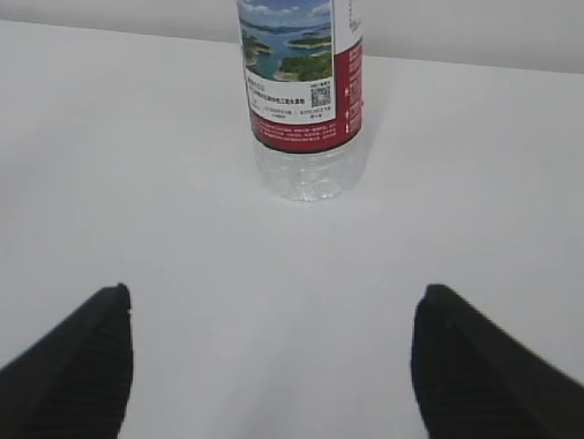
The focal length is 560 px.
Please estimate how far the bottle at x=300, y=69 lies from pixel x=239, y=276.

Just about 10.6 cm.

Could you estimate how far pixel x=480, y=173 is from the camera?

The camera is 32.9 cm from pixel x=480, y=173.

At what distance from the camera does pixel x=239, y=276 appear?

It's roughly 28.4 cm from the lens.

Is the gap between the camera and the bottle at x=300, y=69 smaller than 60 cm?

yes

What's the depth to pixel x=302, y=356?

Looks like 24.7 cm.

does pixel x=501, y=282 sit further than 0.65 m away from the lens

no

